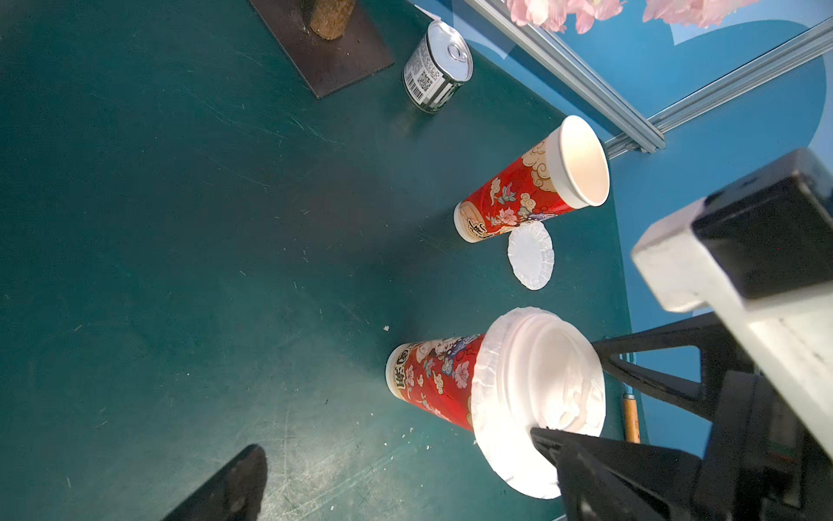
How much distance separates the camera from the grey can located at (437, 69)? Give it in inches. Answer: 14.3 in.
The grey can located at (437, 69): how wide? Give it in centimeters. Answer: 7.3 cm.
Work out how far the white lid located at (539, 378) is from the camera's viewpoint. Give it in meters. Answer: 0.176 m.
